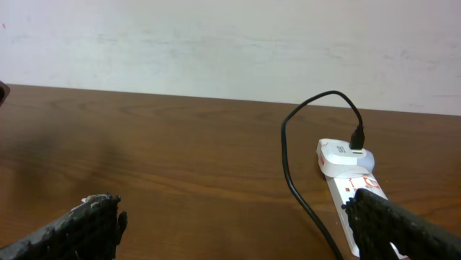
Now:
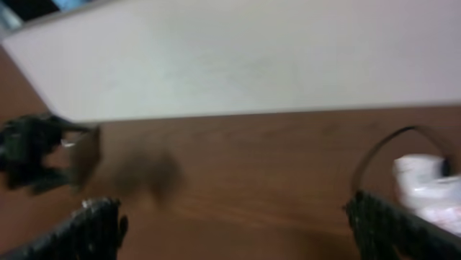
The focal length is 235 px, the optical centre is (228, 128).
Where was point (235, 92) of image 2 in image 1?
[175, 70]
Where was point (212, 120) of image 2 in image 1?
[144, 98]
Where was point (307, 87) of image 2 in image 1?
[247, 75]
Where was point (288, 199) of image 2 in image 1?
[214, 170]
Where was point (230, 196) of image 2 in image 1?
[150, 165]
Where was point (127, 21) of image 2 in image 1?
out of view
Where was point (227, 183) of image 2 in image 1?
[149, 153]
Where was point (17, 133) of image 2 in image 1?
moved
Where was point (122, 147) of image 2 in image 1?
[25, 113]
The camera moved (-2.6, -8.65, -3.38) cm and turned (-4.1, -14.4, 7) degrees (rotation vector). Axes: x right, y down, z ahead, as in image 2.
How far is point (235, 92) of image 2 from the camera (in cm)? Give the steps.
Match in image 1: (175, 70)
Lens distortion: small
Without the rotation = (175, 70) rotated by (4.1, 14.4, -7) degrees = (227, 57)
Disparity in y = 57 - 92 = -35 px
Pixels from centre = 57 - 128 = -71 px
Depth = (focal length * move down - pixels from centre * move ahead) / disparity = (235 * (-8.65) - (-71) * (-3.38)) / (-35) = (-2032.75 - 239.98) / (-35) = -2272.73 / (-35) = 64.9 cm
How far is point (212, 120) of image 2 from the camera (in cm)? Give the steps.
Match in image 1: (144, 98)
Lens distortion: small
Without the rotation = (144, 98) rotated by (4.1, 14.4, -7) degrees = (202, 89)
Disparity in y = 89 - 120 = -31 px
Pixels from centre = 89 - 128 = -39 px
Depth = (focal length * move down - pixels from centre * move ahead) / disparity = (235 * (-8.65) - (-39) * (-3.38)) / (-31) = (-2032.75 - 131.82) / (-31) = -2164.57 / (-31) = 69.8 cm
